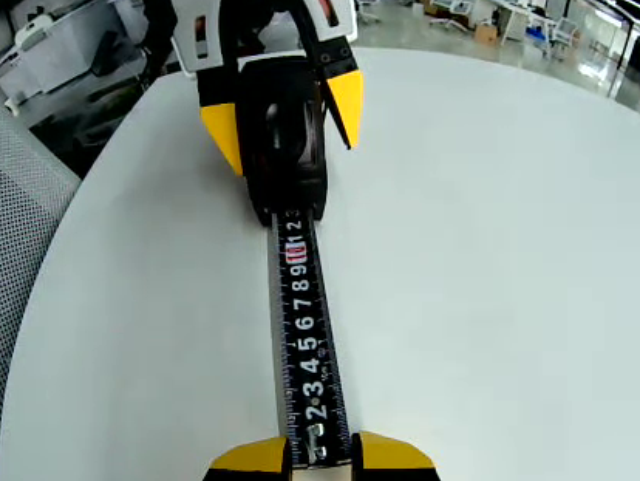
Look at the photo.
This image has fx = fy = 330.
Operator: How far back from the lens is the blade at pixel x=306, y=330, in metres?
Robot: 0.132 metres
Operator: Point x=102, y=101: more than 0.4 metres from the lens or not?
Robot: yes
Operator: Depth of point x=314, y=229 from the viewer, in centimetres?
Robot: 18.0 centimetres
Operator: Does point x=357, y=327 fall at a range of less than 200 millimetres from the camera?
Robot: yes
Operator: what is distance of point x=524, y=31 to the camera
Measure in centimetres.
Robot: 310.4 centimetres
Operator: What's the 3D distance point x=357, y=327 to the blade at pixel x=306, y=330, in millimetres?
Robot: 30 millimetres
